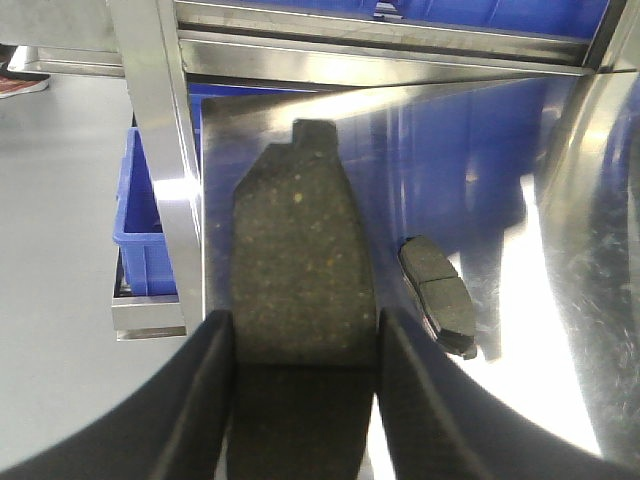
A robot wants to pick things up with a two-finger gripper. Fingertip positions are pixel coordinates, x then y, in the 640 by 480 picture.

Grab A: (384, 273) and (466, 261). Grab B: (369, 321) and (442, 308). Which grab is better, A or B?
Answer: A

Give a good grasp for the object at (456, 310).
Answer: [[402, 292], [472, 284]]

